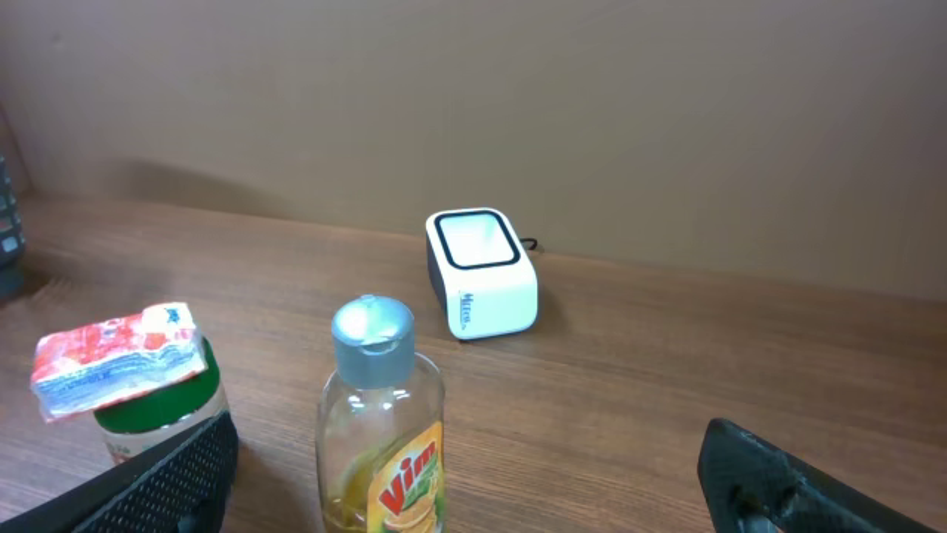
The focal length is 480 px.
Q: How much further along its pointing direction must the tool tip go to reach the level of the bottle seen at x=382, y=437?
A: The bottle seen at x=382, y=437 is 7.0 centimetres ahead.
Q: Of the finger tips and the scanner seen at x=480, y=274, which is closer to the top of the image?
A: The scanner seen at x=480, y=274 is nearer the top of the image than the finger tips.
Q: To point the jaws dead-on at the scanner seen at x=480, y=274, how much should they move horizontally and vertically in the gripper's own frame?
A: Shift 0.8 centimetres right and 12.0 centimetres down.
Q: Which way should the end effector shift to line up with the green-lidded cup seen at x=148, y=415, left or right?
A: Left, judging by the image.
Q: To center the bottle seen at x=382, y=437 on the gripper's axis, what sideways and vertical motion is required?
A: Move 3.4 centimetres left and 6.7 centimetres down.
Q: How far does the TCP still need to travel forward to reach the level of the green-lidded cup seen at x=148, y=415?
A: About 12.9 centimetres, forward only.
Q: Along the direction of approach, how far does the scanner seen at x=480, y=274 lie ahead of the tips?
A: Close to 32.7 centimetres.
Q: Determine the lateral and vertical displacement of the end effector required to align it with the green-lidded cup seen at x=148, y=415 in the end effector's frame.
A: It's 17.5 centimetres left and 11.0 centimetres down.
